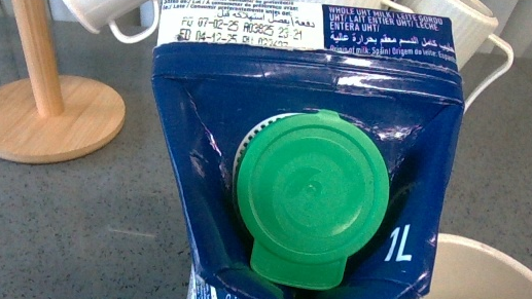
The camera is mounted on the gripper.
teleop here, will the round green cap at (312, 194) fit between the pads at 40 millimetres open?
yes
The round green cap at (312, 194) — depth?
roughly 78 millimetres
